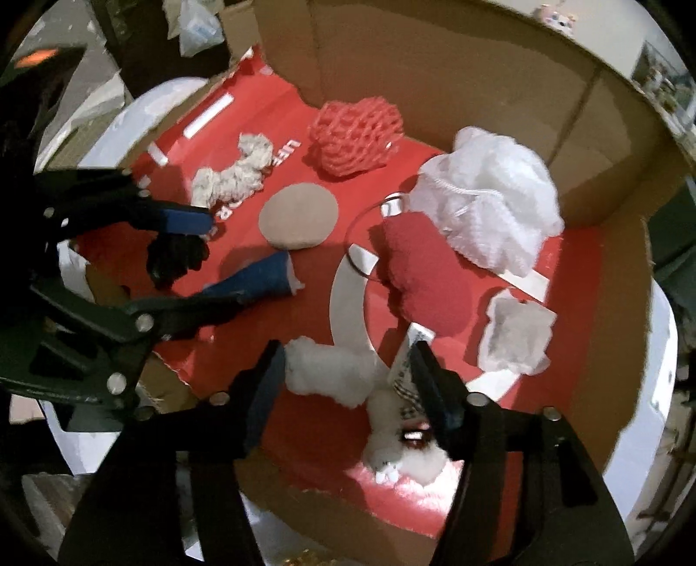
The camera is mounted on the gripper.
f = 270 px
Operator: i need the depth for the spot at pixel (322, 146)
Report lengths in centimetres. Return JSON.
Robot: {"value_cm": 15.8}
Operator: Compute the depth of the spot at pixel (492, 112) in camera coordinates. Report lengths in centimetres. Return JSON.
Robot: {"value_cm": 14.2}
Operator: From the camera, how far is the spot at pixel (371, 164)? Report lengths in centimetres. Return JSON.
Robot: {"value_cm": 18.3}
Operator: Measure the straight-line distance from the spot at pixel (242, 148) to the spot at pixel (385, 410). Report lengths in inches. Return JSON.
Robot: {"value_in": 7.8}
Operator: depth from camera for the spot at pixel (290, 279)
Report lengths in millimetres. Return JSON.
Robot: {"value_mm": 146}
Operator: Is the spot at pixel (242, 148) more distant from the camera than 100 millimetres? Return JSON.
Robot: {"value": true}
